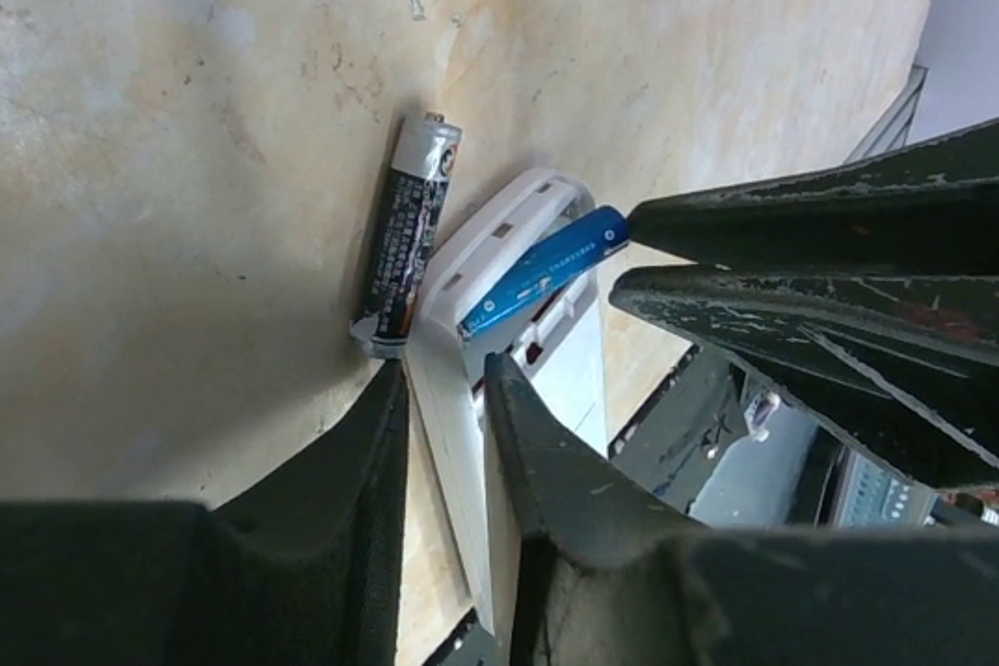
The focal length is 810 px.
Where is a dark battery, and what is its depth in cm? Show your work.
Location: (428, 138)
Endpoints: (371, 356), (434, 113)
Size in the image = √((434 - 371)² + (356 - 113)²) = 251 px
Real size ≈ 4.4 cm
Distance from the camera = focal length × real size / size in the image = 810 × 4.4 / 251 = 14.2 cm
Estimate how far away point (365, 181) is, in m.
0.134
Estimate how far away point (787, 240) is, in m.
0.159
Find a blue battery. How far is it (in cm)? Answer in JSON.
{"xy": [592, 237], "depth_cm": 16.8}
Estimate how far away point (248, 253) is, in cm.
11.8
